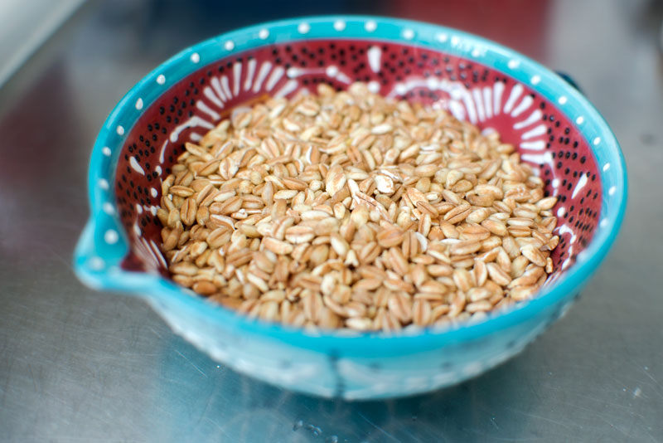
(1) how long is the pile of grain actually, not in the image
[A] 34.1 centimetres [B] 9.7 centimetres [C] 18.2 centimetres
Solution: [B]
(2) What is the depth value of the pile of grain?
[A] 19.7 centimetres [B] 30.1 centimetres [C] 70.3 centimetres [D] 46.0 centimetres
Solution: [A]
